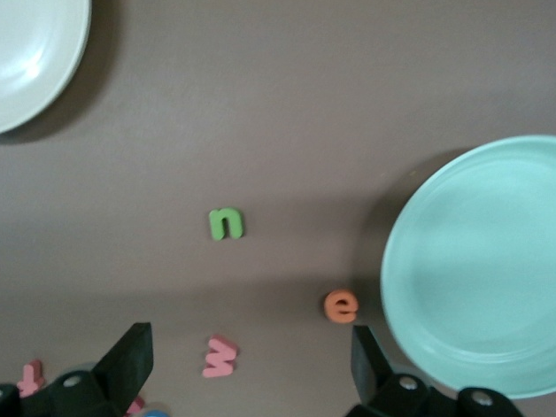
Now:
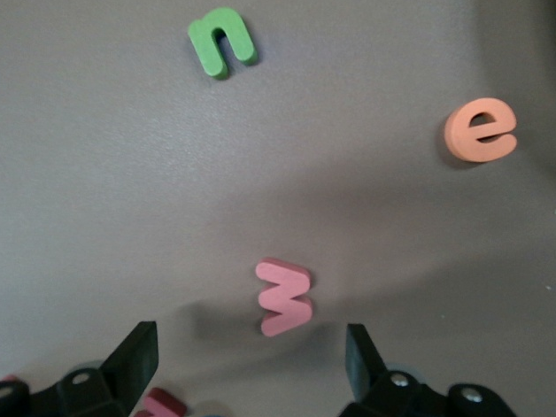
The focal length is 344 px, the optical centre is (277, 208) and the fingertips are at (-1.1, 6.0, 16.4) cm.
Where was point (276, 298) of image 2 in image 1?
[215, 359]
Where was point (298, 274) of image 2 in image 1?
[231, 349]
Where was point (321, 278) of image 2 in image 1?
[243, 352]
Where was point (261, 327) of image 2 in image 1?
[202, 371]
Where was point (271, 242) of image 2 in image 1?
[221, 327]
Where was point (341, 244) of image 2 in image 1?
[258, 338]
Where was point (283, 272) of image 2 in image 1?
[223, 346]
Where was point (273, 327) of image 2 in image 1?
[209, 373]
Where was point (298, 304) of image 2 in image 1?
[226, 364]
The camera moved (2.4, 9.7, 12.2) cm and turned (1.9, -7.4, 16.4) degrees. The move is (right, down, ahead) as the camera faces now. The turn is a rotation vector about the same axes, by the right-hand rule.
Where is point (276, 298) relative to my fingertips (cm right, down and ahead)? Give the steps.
Match in image 1: (215, 359)
Lens distortion: small
With the camera's turn undone = (215, 359) rotated by (-1.9, 7.4, -16.4) degrees = (306, 377)
Parallax in y = 377 - 298 = 79 px
Pixels from centre = 377 - 208 = 169 px
Depth = (focal length × move down - pixels from centre × move ahead) / parallax = (344 × 9.7 - 169 × 12.2) / 79 = (3336.8 - 2061.8) / 79 = 1275 / 79 = 16.1 cm
Right of the camera = (x - centre x) × depth / focal length = (276 - 277) × 16.1 / 344 = 0.0 cm
Down from the camera = (y - centre y) × depth / focal length = (298 - 208) × 16.1 / 344 = 4.2 cm
From the fingertips = (right, down, depth) - fingertips = (0.0, 4.2, 16.1) - (-1.1, 6.0, 16.4) = (1.1, -1.8, -0.3) cm
Would the fingertips close on that exact spot? maybe
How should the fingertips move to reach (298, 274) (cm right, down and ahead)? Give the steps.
Match in image 1: (231, 349)
Lens distortion: small
With the camera's turn undone = (231, 349) rotated by (-1.9, 7.4, -16.4) degrees = (319, 363)
Parallax in y = 363 - 274 = 89 px
Pixels from centre = 363 - 208 = 155 px
Depth = (focal length × move down - pixels from centre × move ahead) / parallax = (344 × 9.7 - 155 × 12.2) / 89 = (3336.8 - 1891) / 89 = 1445.8 / 89 = 16.2 cm
Right of the camera = (x - centre x) × depth / focal length = (298 - 277) × 16.2 / 344 = 1.0 cm
Down from the camera = (y - centre y) × depth / focal length = (274 - 208) × 16.2 / 344 = 3.1 cm
From the fingertips = (right, down, depth) - fingertips = (1.0, 3.1, 16.2) - (-1.1, 6.0, 16.4) = (2.1, -2.9, -0.2) cm
Would the fingertips close on that exact spot? no
